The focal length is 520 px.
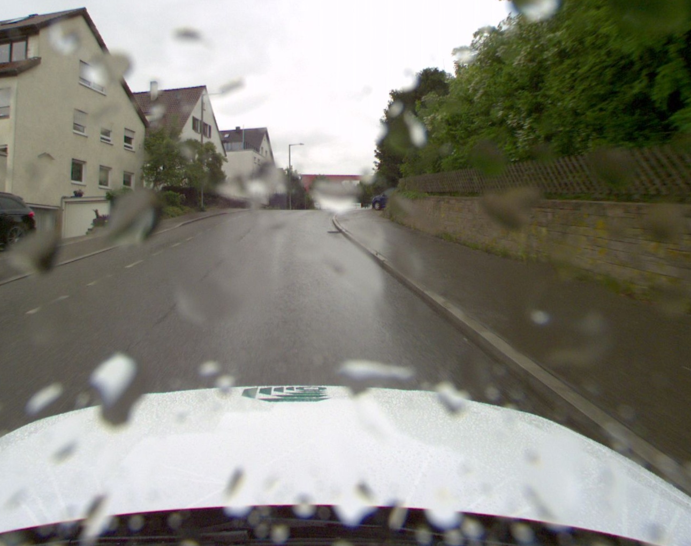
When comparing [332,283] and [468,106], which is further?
[468,106]

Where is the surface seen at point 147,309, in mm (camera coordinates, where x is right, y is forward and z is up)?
(-2616, 6681, -475)

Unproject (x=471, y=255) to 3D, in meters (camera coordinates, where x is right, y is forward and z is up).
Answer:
(2.58, 11.51, 0.43)

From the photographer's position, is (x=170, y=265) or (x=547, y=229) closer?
(x=547, y=229)

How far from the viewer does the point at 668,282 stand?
658cm

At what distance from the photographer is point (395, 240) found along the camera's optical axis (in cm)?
1498

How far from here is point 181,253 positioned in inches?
502

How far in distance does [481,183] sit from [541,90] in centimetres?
285

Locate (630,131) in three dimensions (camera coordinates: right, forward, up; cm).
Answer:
(447, 870, 227)

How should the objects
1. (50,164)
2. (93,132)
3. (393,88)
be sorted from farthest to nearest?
(393,88) → (93,132) → (50,164)

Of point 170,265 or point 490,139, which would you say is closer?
point 170,265

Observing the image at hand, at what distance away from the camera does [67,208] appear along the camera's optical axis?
24.1 meters

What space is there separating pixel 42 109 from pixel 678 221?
82.3ft

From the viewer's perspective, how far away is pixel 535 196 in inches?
411

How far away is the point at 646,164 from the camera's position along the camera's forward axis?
695 centimetres

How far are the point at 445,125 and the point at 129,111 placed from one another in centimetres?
2205

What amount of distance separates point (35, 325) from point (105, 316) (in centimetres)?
79

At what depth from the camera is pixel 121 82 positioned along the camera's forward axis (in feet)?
93.0

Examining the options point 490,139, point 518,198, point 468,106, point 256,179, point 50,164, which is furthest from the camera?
point 256,179

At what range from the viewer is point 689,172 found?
20.6 ft

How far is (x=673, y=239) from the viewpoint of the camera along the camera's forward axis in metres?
6.49

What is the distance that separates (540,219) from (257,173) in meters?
52.8

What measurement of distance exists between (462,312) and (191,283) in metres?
4.41
